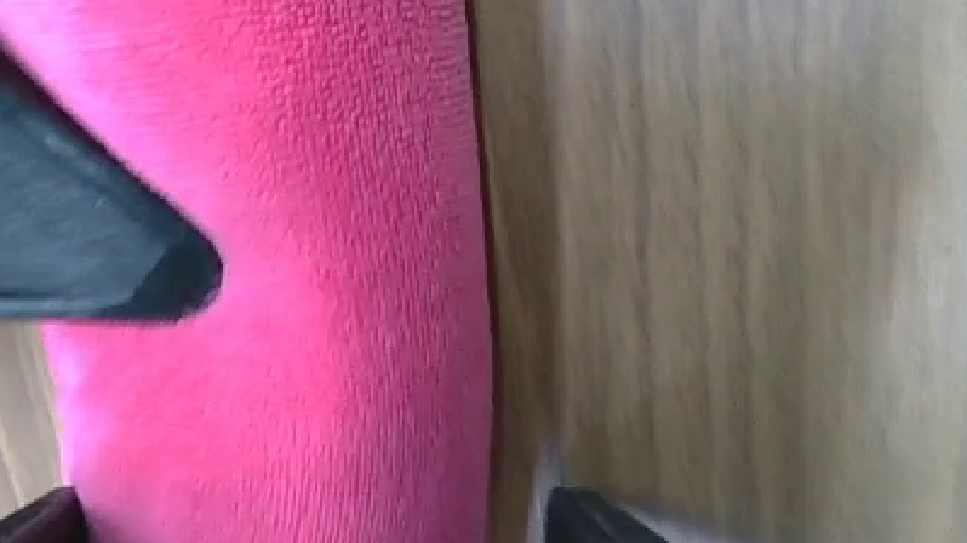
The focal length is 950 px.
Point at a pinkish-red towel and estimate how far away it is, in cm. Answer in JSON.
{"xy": [248, 23], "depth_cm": 11.1}
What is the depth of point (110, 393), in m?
0.135
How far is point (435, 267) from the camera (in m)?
0.130
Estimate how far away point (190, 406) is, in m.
0.130
